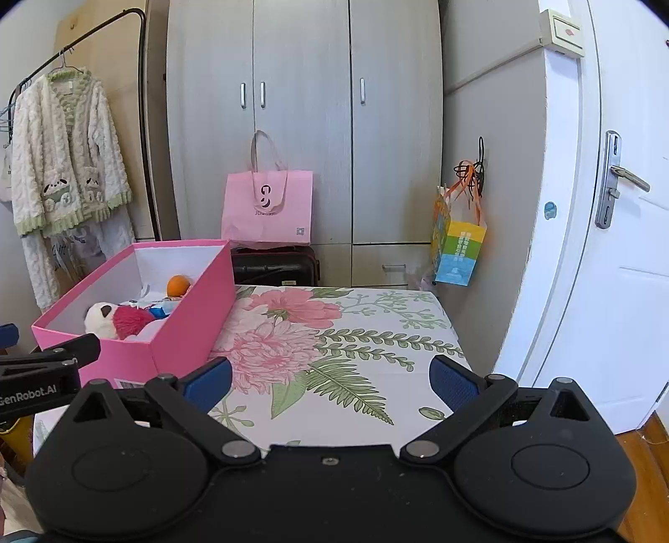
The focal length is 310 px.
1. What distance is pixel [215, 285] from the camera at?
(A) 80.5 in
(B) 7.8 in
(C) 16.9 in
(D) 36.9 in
(C) 16.9 in
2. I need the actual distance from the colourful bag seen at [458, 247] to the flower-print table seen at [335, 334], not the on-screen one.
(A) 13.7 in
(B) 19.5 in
(B) 19.5 in
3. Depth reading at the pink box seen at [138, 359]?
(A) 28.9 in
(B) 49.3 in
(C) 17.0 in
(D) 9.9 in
(D) 9.9 in
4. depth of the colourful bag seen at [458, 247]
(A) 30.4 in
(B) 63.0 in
(A) 30.4 in
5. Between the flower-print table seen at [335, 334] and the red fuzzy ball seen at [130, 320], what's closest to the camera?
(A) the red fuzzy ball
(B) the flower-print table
(A) the red fuzzy ball
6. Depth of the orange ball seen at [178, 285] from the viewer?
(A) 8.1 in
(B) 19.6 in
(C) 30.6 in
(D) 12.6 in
(B) 19.6 in
